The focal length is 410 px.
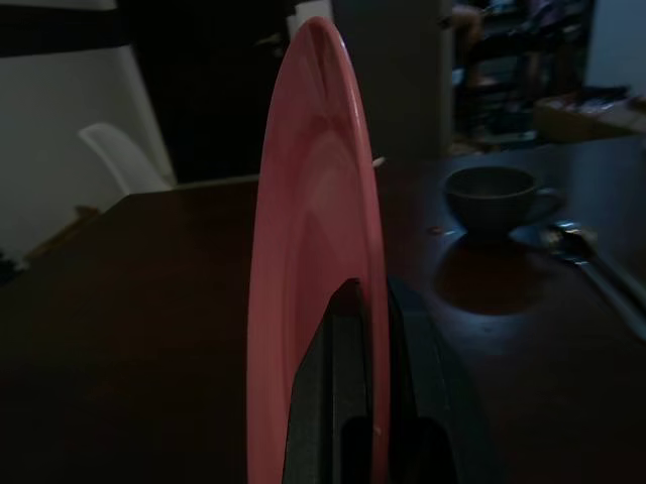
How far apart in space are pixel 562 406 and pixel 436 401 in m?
0.241

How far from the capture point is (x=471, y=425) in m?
0.065

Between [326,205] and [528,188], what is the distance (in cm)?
35.3

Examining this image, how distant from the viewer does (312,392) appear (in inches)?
2.81

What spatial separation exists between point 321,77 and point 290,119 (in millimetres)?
46

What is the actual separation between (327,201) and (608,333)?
267 mm

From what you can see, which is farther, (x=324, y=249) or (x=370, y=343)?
(x=324, y=249)

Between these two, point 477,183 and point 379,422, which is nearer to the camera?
point 379,422

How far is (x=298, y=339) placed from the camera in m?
0.190

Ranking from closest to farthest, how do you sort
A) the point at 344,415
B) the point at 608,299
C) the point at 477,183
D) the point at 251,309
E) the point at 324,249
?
1. the point at 344,415
2. the point at 324,249
3. the point at 251,309
4. the point at 608,299
5. the point at 477,183

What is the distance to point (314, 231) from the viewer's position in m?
0.176

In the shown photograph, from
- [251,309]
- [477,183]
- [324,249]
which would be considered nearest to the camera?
[324,249]

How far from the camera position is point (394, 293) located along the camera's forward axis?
0.297ft

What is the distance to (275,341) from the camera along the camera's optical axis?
0.210 metres

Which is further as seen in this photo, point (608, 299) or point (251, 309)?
point (608, 299)

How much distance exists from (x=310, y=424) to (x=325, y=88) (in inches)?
4.07

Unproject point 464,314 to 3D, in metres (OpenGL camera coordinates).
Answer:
(0.121, -0.065, -0.348)

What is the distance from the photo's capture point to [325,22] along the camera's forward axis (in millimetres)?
105

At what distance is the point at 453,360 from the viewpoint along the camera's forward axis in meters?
0.076

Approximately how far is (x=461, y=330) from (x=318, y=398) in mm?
289

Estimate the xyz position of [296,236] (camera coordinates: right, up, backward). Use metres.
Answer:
(-0.013, 0.001, -0.198)

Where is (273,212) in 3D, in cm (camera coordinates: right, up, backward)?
(-2.6, 1.3, -21.5)

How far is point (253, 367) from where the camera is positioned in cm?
21.2
